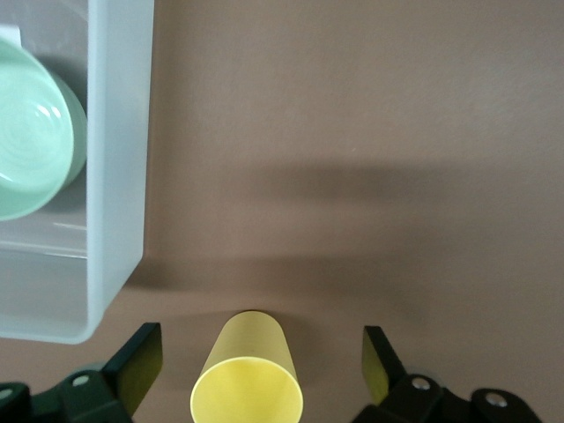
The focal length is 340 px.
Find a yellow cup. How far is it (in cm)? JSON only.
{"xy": [248, 381], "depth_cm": 28.9}
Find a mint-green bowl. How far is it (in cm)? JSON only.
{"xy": [41, 114], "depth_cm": 25.5}
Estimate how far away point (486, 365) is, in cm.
32.1
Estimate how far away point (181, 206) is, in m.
0.278
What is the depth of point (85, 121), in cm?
25.4
